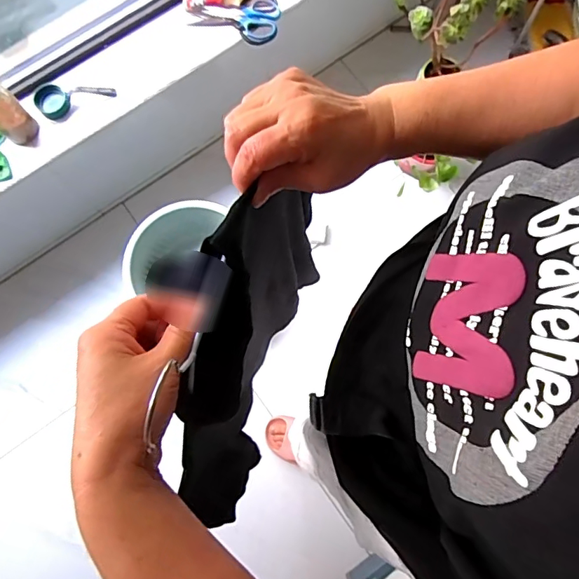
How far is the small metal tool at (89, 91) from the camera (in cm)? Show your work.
Edge pixels: (71, 89), (117, 93)
Physical size across the view ~ 10.6 cm
Size in pixels = sqrt((117 - 71)**2 + (93 - 89)**2) = 46 px
Focal length ~ 480 px
Distance from the camera = focal length * physical size / size in pixels = 480 * 10.6 / 46 = 110.6 cm
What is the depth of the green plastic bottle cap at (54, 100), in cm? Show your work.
Edge pixels: (34, 102), (70, 102)
Physical size across the view ~ 8.4 cm
Size in pixels = 70 - 34 = 36 px
Distance from the camera = focal length * physical size / size in pixels = 480 * 8.4 / 36 = 112.0 cm
